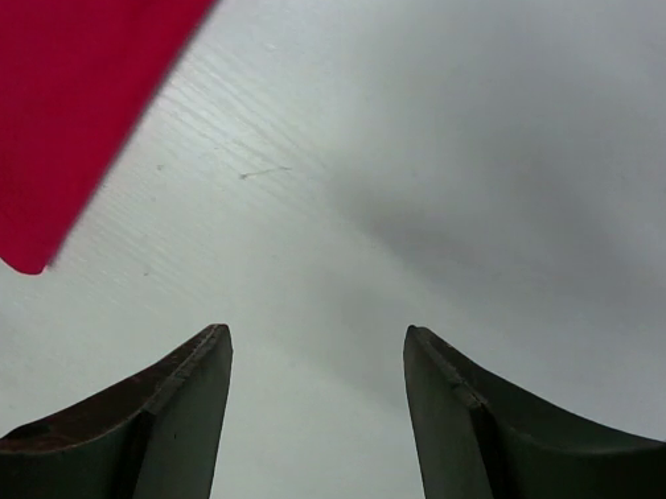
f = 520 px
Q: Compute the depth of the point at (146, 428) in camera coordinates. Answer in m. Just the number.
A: 0.078
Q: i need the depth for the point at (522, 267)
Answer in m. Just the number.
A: 0.212
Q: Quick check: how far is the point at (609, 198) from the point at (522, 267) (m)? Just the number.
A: 0.040
